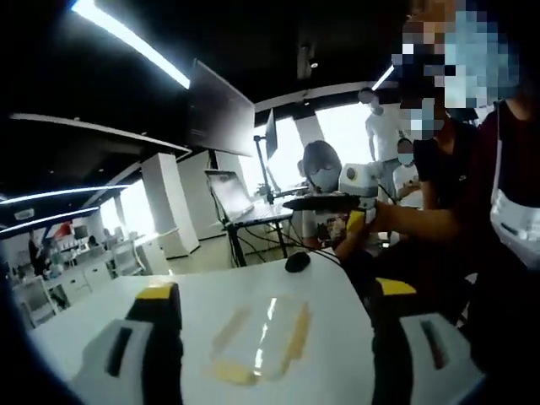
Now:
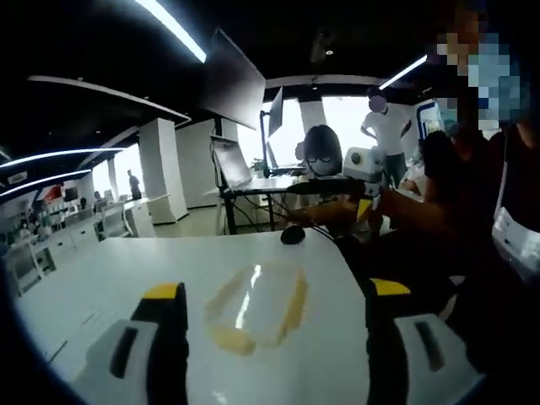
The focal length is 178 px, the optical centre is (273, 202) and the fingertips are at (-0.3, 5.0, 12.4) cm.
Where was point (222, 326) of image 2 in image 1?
[226, 360]
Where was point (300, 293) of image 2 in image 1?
[304, 322]
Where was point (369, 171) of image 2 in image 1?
[364, 186]
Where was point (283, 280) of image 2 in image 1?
[287, 310]
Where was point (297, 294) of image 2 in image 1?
[300, 324]
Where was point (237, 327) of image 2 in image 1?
[240, 361]
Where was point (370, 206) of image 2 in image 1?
[364, 218]
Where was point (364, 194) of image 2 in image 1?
[358, 207]
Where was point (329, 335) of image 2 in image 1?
[332, 363]
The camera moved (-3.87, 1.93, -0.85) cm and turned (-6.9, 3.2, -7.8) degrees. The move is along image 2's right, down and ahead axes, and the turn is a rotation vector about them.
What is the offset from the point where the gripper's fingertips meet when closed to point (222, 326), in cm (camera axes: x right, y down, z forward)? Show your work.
Same point in image 1: (226, 360)
Lens distortion: too large to triangulate
Depth by eye ≈ 23.1 cm
Right of the camera ≈ -8.4 cm
Down from the camera ≈ 20.2 cm
From the fingertips = (right, down, depth) − fingertips = (-8.4, 20.2, 23.1) − (-0.3, 5.0, 12.4) = (-8.1, 15.2, 10.7) cm
Between the fingers? no
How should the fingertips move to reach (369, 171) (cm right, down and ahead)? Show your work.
Same point in image 1: (364, 186)
Lens distortion: too large to triangulate
Depth by eye ≈ 28.9 cm
Right of the camera ≈ 17.4 cm
Down from the camera ≈ -5.6 cm
From the fingertips = (right, down, depth) − fingertips = (17.4, -5.6, 28.9) − (-0.3, 5.0, 12.4) = (17.7, -10.6, 16.5) cm
Between the fingers? no
